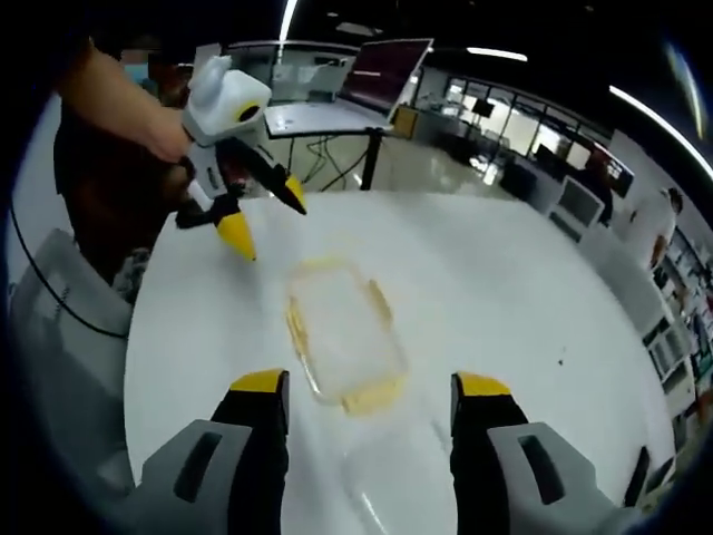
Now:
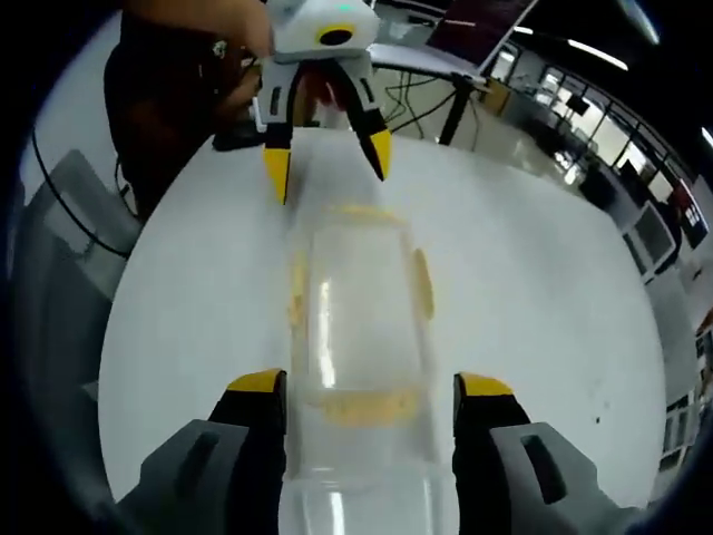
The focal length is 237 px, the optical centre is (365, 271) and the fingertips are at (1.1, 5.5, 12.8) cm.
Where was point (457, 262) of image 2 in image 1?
[401, 282]
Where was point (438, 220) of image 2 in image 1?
[377, 255]
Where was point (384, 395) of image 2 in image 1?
[381, 381]
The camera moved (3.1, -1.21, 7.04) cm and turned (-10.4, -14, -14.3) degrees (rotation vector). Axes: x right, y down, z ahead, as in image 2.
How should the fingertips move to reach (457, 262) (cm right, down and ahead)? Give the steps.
Match in image 1: (401, 282)
Lens distortion: small
Corrected for the turn = (401, 282) rotated by (10.4, 14, 14.3) degrees = (465, 255)
Parallax in x = 465 - 457 = 8 px, too small to triangulate
Estimated depth ≈ 23.6 cm
Right of the camera ≈ 9.6 cm
Down from the camera ≈ -0.9 cm
From the fingertips = (right, down, depth) - fingertips = (9.6, -0.9, 23.6) - (1.1, 5.5, 12.8) = (8.5, -6.4, 10.8) cm
Between the fingers? no
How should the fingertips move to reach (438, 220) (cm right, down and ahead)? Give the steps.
Match in image 1: (377, 255)
Lens distortion: too large to triangulate
Estimated depth ≈ 26.5 cm
Right of the camera ≈ 8.6 cm
Down from the camera ≈ -6.0 cm
From the fingertips = (right, down, depth) - fingertips = (8.6, -6.0, 26.5) - (1.1, 5.5, 12.8) = (7.5, -11.5, 13.7) cm
Between the fingers? no
